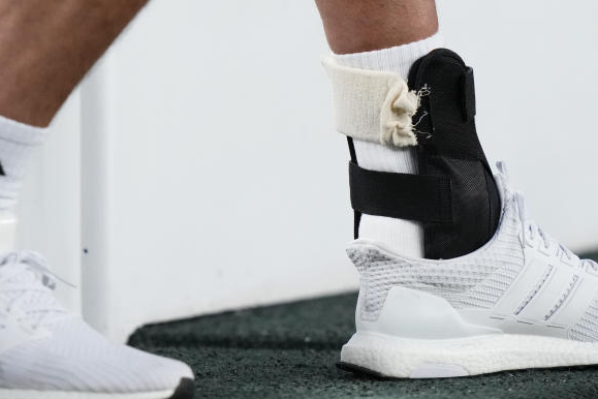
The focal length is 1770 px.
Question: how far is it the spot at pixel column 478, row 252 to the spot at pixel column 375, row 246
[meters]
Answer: 0.08 m

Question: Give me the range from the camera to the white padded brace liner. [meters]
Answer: 1.45 m

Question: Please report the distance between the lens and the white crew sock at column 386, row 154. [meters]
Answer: 1.46 m

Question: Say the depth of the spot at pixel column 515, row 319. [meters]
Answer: 1.45 m

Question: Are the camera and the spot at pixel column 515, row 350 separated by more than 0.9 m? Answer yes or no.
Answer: Yes

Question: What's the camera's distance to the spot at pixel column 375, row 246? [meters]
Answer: 1.44 m

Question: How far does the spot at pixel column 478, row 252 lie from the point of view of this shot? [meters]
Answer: 1.44 m

